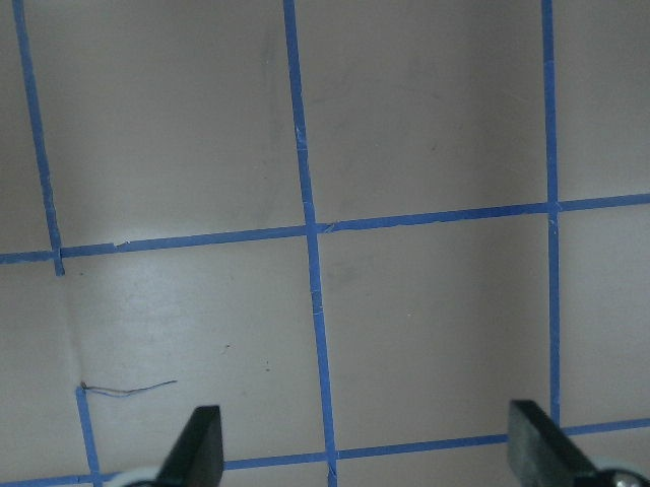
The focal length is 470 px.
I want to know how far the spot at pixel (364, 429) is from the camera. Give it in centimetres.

49.4 centimetres.

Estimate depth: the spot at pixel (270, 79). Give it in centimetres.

43.9 centimetres.

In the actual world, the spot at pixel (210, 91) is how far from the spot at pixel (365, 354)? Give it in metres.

0.297 metres.

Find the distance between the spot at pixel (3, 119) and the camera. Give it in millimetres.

437 millimetres.

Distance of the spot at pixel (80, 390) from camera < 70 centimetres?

Yes.

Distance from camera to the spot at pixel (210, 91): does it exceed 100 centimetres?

No.

